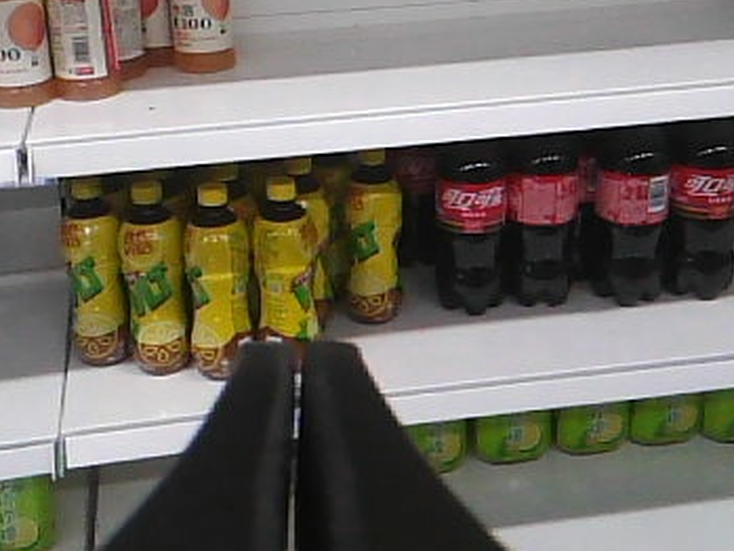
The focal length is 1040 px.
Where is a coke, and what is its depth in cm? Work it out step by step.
Pixel: (472, 175)
Opposite edges: (438, 228), (501, 228)
Size in pixels = 501 - 438 = 63 px
True size ~ 6.9 cm
Distance = focal length * true size / size in pixels = 1040 * 6.9 / 63 = 113.9 cm
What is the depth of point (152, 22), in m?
1.11
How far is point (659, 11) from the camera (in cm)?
125.1
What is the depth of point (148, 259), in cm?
104.9
